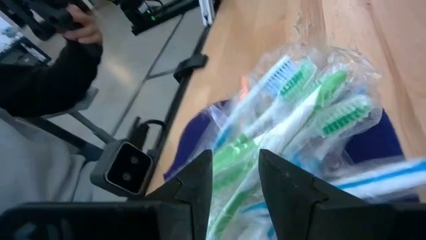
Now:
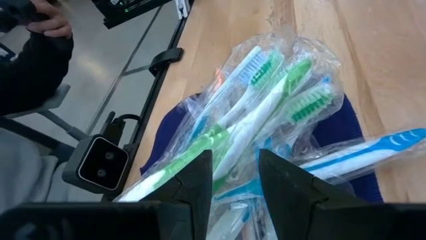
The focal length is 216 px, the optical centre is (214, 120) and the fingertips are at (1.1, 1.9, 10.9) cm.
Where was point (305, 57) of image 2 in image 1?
[340, 68]
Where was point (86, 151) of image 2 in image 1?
[114, 154]
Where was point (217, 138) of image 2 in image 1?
[244, 148]
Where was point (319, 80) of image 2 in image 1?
[355, 92]
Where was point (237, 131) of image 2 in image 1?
[265, 142]
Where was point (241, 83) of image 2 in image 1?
[269, 93]
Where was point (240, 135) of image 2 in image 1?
[268, 146]
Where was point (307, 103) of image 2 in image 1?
[340, 115]
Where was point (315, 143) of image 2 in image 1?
[349, 159]
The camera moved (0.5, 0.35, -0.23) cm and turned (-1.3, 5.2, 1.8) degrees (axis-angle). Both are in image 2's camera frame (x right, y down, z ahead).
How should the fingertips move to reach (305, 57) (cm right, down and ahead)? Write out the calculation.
Same point in image 1: (340, 68)
Lens distortion: small
Without the rotation = (340, 68) rotated by (1.3, -5.2, -1.8) degrees = (314, 62)
Shift in x = 314 − 305 = 9 px, too small to triangulate
Depth ≈ 13.3 cm
Right of the camera ≈ 5.7 cm
Down from the camera ≈ -4.0 cm
Offset = (right, down, depth) − fingertips = (5.7, -4.0, 13.3) − (1.1, 1.9, 10.9) = (4.6, -5.9, 2.4) cm
Is that point where the fingertips would close? no
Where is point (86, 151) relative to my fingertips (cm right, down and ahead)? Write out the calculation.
Same point in image 1: (114, 154)
Lens distortion: small
Without the rotation = (114, 154) rotated by (1.3, -5.2, -1.8) degrees = (91, 154)
Shift in x = 91 − 86 = 5 px, too small to triangulate
Depth ≈ 19.6 cm
Right of the camera = (x − centre x) × depth ÷ focal length = (86 − 214) × 19.6 ÷ 216 = -11.6 cm
Down from the camera = (y − centre y) × depth ÷ focal length = (151 − 120) × 19.6 ÷ 216 = 2.8 cm
Offset = (right, down, depth) − fingertips = (-11.6, 2.8, 19.6) − (1.1, 1.9, 10.9) = (-12.7, 0.9, 8.7) cm
Is that point where the fingertips would close? no
